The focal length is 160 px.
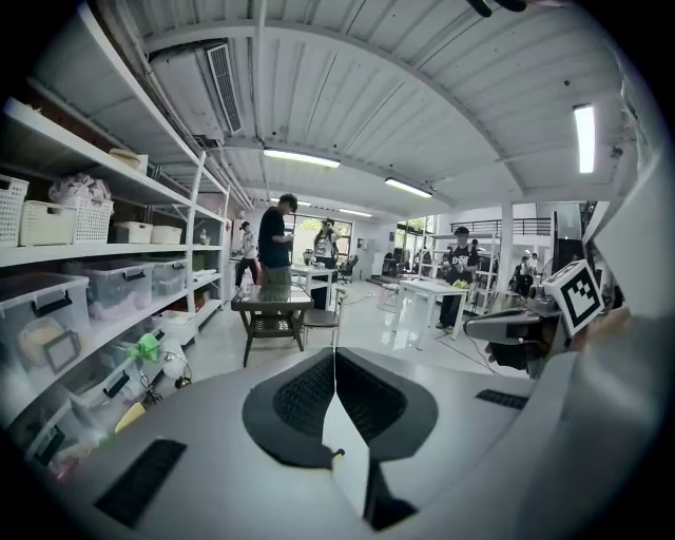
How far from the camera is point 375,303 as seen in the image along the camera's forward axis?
11.630 feet

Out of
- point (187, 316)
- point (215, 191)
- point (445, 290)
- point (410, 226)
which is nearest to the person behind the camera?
point (187, 316)

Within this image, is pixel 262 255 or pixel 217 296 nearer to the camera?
pixel 262 255

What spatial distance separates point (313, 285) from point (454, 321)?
2.356m

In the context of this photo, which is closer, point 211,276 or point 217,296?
point 211,276

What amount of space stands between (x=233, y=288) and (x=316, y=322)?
2830 millimetres

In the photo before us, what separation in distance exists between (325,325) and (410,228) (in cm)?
498.0

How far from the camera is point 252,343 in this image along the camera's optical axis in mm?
1548

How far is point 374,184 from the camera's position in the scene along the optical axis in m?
3.541

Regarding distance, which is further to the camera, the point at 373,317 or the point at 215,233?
the point at 373,317

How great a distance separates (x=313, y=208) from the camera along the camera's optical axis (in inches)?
195.69

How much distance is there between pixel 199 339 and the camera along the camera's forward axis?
136.7 centimetres

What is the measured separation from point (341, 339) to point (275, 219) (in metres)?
1.649

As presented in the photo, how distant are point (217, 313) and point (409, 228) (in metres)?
5.697

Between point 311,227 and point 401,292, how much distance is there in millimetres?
3988

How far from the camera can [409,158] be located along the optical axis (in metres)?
2.322

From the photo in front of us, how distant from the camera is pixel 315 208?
16.359ft

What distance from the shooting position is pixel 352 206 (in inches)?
191.02

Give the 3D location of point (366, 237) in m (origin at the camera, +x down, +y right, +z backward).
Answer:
(-1.125, 1.126, -5.162)

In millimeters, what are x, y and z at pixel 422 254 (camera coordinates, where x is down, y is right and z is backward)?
(-484, 2587, -4209)

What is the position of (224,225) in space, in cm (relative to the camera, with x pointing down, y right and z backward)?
(-72.8, -170.3, -215.6)

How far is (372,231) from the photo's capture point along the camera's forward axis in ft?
16.889

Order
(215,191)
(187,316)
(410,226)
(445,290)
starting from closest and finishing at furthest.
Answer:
(187,316), (445,290), (215,191), (410,226)
